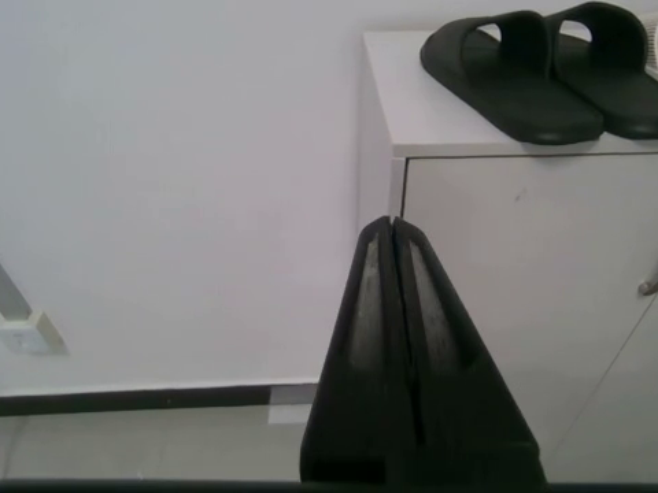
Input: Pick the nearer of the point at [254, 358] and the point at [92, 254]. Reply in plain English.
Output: Should be the point at [92, 254].
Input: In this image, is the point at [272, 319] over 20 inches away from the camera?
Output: yes
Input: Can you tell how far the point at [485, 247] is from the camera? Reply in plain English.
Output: 12.2 inches from the camera.
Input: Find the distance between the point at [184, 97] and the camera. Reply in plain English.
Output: The camera is 19.6 inches from the point at [184, 97].
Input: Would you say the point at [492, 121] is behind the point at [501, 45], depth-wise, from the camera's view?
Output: no
